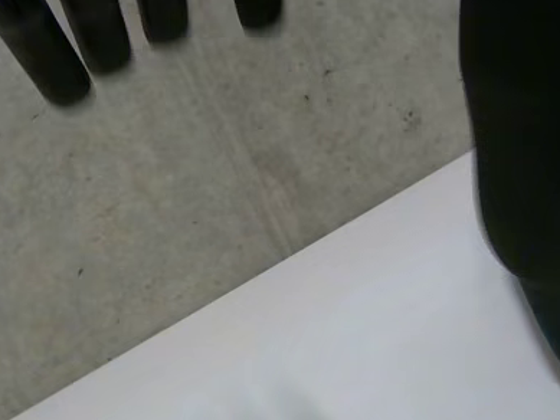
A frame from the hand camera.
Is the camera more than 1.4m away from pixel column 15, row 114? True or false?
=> False
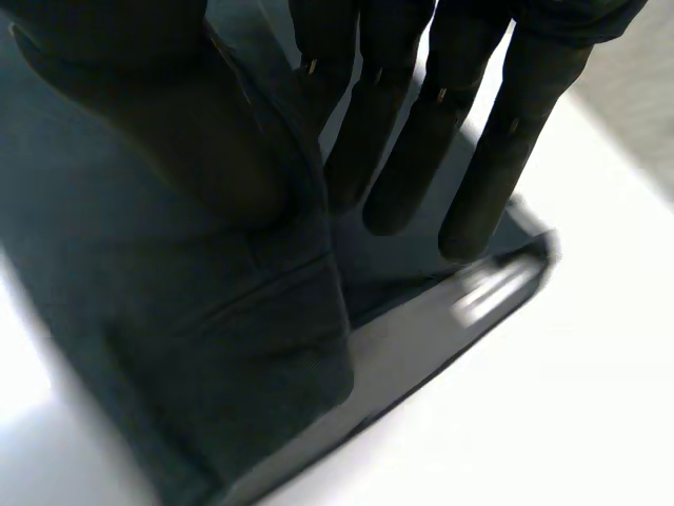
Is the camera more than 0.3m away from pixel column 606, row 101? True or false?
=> True
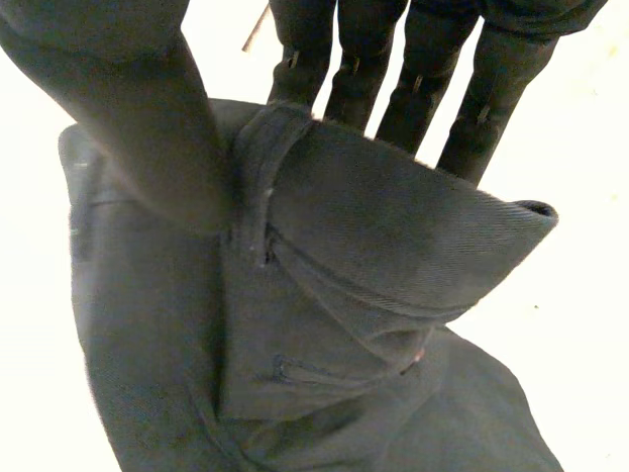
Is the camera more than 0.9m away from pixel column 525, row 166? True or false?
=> False
